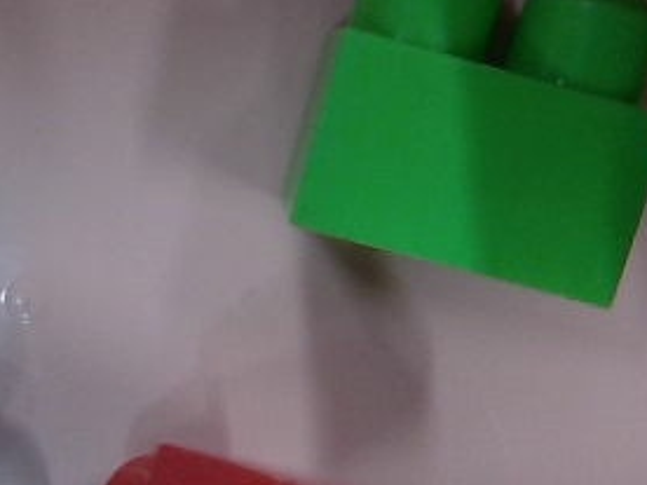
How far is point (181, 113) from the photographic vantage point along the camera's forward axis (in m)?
0.232

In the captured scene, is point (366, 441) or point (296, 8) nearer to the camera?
point (296, 8)

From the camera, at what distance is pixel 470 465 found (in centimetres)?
25.2

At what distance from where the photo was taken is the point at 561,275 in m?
0.213

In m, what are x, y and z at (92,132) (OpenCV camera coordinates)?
(-0.050, -0.024, 0.231)

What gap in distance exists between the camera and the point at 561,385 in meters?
0.250

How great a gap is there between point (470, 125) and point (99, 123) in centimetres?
7.9

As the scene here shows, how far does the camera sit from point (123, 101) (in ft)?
0.756

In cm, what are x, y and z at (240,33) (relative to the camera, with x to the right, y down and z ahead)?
(-1.8, -4.4, 22.9)

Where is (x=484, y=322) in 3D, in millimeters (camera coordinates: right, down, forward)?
(35, 18, 245)

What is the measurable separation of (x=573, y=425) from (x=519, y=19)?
0.093 meters

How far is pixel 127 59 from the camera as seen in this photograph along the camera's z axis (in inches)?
9.00

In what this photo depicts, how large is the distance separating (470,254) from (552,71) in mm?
38

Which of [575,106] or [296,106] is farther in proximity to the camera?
[296,106]

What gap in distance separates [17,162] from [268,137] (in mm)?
55

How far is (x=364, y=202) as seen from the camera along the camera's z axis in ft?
0.684

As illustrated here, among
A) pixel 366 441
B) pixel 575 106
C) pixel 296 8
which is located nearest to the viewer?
pixel 575 106

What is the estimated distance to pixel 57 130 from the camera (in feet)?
0.757

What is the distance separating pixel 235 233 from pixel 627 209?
81 millimetres

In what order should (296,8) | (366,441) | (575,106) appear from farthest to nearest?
(366,441), (296,8), (575,106)

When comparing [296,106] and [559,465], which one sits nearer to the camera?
[296,106]

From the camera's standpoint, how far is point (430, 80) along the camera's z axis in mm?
205

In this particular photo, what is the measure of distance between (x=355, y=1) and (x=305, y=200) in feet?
0.136
